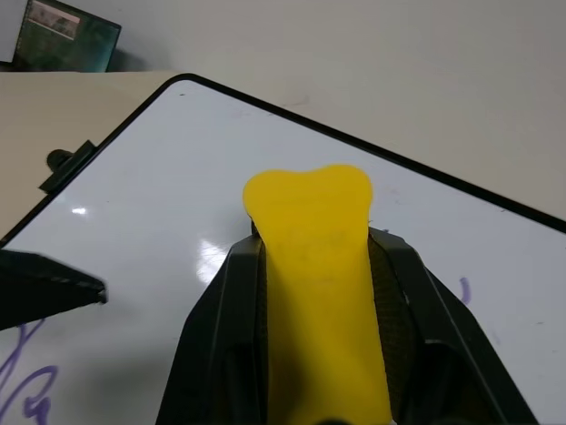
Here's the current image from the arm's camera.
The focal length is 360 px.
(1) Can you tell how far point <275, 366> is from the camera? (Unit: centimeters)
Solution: 8.6 centimeters.
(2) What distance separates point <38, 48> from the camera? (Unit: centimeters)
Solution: 95.6 centimeters.
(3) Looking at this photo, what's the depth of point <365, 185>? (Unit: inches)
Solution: 4.2 inches.
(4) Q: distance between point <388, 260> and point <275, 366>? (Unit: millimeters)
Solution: 37 millimeters.
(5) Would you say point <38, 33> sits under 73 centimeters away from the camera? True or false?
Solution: False.
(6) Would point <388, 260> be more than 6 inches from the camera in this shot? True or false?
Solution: False.
